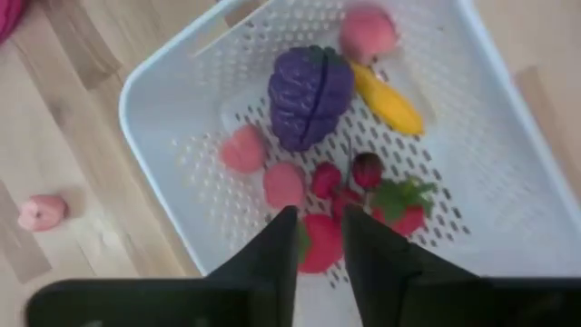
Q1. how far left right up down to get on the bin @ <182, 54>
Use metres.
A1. 0.060 meters left and 0.056 meters up

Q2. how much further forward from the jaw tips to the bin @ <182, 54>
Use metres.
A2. approximately 0.047 meters

